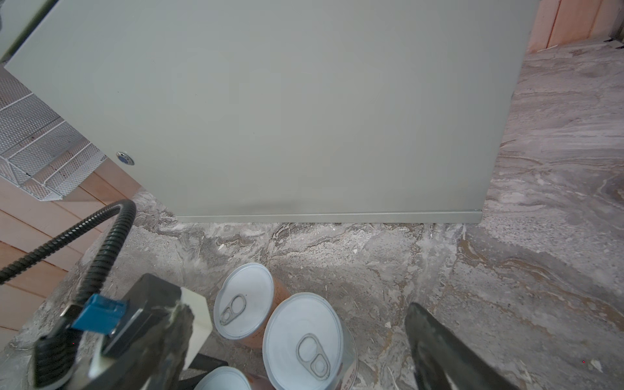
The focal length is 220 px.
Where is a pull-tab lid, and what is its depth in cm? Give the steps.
Location: (302, 345)
Edges: (263, 341), (343, 341)
Apparent span = 343 - 263 = 80 px
True span: about 7.3 cm
Distance from the camera = focal length * true span / apparent span = 220 * 7.3 / 80 = 20.1 cm
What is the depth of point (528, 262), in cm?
21.2
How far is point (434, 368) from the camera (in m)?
0.080
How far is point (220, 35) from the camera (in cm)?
17.9
